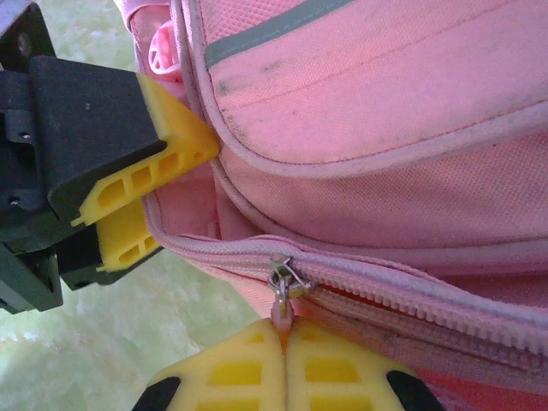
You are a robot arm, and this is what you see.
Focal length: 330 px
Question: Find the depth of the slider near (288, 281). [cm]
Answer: 8 cm.

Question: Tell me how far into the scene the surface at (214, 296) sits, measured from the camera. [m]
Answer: 0.18 m.

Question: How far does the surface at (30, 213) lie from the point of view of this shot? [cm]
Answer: 9 cm.

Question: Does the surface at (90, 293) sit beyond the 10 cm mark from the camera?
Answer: Yes.

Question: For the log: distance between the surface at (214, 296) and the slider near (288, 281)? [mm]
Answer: 109 mm.

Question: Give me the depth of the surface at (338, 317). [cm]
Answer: 9 cm.

